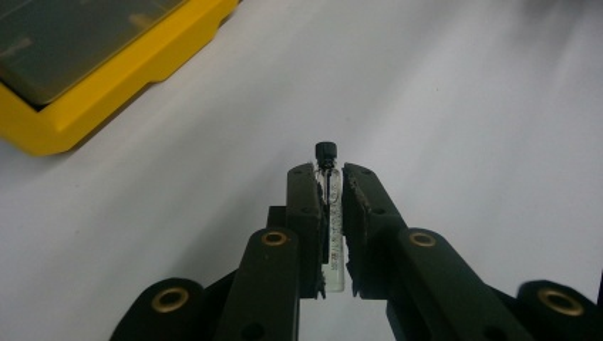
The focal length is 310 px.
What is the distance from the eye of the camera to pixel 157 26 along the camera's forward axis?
18.2 cm

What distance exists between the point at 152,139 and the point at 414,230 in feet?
0.530

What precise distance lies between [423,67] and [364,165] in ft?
0.318

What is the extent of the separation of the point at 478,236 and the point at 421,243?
5.38 inches

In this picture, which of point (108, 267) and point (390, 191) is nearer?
point (108, 267)

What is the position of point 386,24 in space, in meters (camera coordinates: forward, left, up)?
(0.241, -0.066, 0.115)

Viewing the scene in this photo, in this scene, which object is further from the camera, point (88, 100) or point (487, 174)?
point (487, 174)

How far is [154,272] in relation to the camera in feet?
0.507

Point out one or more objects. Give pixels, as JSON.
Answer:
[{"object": "small glass vial", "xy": [332, 228]}]

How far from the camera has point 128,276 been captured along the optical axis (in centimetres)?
15.2

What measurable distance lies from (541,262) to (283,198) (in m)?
0.154

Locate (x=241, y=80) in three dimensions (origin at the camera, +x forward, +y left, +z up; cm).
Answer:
(20.6, 4.1, 6.1)

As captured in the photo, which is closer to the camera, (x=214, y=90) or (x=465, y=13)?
(x=214, y=90)

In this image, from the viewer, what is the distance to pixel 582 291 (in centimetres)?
17.3

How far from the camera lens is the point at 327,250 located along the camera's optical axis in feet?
0.290

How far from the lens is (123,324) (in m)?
0.051

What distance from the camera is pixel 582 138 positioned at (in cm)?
21.7

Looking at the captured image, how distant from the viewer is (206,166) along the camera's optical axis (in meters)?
0.180
